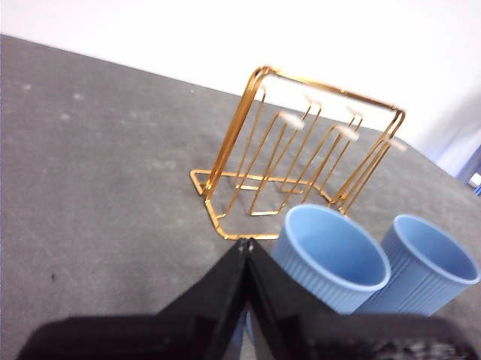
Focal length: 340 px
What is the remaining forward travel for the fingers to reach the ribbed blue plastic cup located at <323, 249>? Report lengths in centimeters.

14.0 cm

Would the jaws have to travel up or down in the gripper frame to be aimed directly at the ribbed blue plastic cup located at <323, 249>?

down

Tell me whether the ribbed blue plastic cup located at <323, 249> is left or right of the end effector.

right

